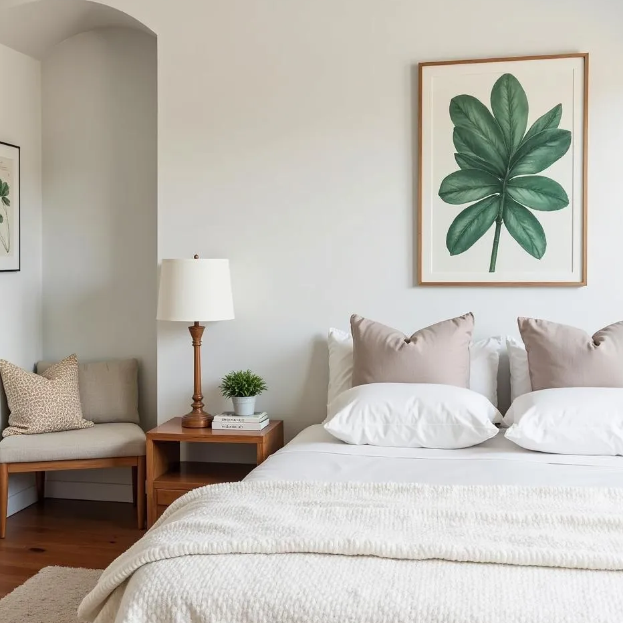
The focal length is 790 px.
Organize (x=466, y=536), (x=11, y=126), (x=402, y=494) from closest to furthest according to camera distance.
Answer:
(x=466, y=536) < (x=402, y=494) < (x=11, y=126)

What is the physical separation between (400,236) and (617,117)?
104 centimetres

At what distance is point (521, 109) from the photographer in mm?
3432

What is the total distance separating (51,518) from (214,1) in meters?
2.63

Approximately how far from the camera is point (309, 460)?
2.73 meters

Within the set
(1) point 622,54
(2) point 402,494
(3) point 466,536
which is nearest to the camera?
(3) point 466,536

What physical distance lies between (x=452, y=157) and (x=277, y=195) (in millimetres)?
811

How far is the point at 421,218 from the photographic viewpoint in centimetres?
352

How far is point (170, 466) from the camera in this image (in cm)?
370

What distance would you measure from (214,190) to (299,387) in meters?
1.00

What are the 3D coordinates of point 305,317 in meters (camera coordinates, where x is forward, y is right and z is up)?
(3.68, -0.03, -0.03)

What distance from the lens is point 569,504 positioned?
207cm

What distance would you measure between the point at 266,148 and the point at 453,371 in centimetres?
135

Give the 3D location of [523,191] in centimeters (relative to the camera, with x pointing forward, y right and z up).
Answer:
(344, 92, 52)

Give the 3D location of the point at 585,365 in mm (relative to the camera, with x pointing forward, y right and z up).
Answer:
(2999, 1040, -207)

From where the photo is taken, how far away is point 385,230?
3.58 meters

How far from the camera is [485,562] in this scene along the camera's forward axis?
1.72 meters

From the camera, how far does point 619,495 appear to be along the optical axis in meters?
2.11

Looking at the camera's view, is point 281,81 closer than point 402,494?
No

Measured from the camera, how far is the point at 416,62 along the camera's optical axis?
3525 mm

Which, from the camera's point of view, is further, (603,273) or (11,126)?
(11,126)

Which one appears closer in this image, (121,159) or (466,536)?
(466,536)

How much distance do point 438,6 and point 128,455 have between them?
8.17 ft
